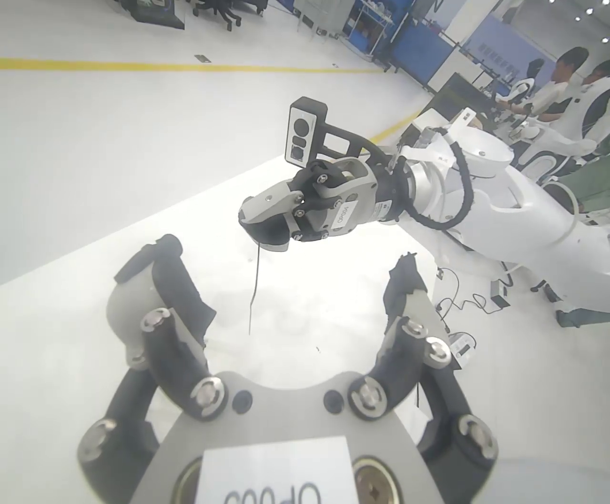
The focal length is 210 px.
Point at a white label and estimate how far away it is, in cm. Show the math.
Position in the image: (308, 471)
Endpoints: (201, 470), (351, 470)
Apparent span = 351 - 201 = 150 px
Actual span ≈ 3.2 cm
Depth = focal length · actual span / apparent span = 210 · 3.2 / 150 = 4.5 cm
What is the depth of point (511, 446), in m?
1.291
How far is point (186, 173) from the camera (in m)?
1.315
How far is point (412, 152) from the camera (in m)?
0.172
